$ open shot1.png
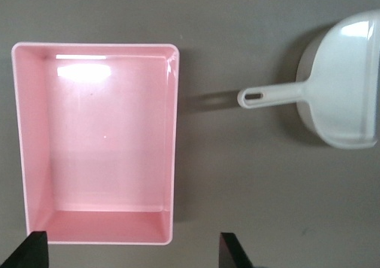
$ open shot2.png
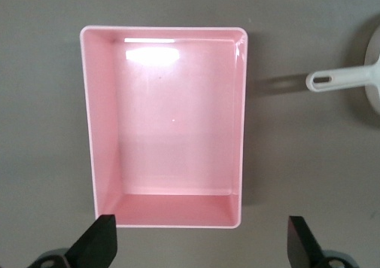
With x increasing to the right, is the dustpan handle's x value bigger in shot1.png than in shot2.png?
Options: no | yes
no
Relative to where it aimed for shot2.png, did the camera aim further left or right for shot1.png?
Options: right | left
right
